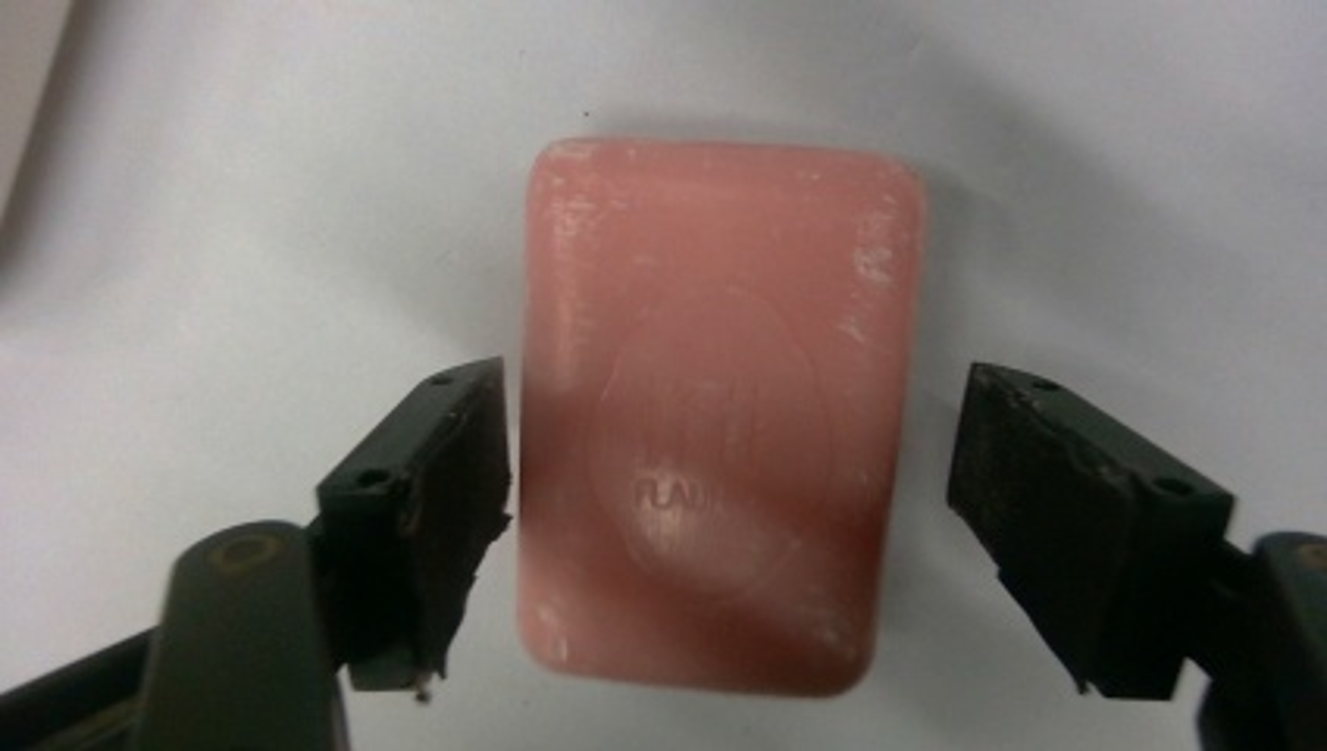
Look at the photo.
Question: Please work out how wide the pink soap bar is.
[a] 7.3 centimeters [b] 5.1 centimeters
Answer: [b] 5.1 centimeters

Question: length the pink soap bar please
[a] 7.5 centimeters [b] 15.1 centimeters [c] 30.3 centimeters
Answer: [a] 7.5 centimeters

